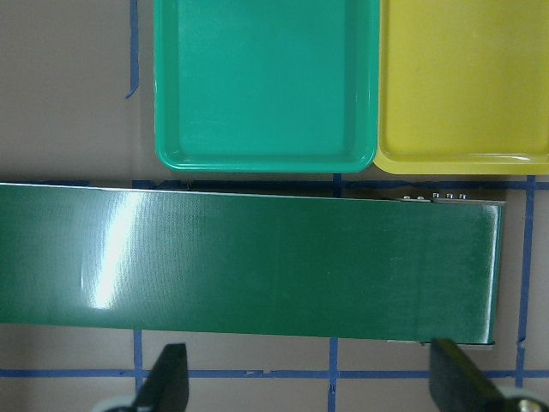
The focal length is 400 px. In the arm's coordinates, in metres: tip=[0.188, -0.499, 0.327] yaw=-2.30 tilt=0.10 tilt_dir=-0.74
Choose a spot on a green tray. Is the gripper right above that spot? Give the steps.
Green tray: pixel (268, 81)
Going straight down, the gripper lands at: (288, 258)
Gap right in the image ≈ -0.018 m
Gap up in the image ≈ 0.201 m
Image right, in the arm's axes = (cos(yaw), sin(yaw)) = (cos(-2.30), sin(-2.30)) = (-0.666, -0.746)
Image up, in the arm's axes = (-sin(yaw), cos(yaw)) = (0.746, -0.666)
Move = gap right × image right + gap up × image up = -0.018 × (-0.666, -0.746) + 0.201 × (0.746, -0.666) = (0.162, -0.120) m
Goal = tip + move = (0.188, -0.499) + (0.162, -0.120) = (0.350, -0.619) m
Length of the move = √(0.162² + (-0.120)²) = 0.202 m
Lined up (within 0.02 m)? 0.202 ≥ 0.02, so no
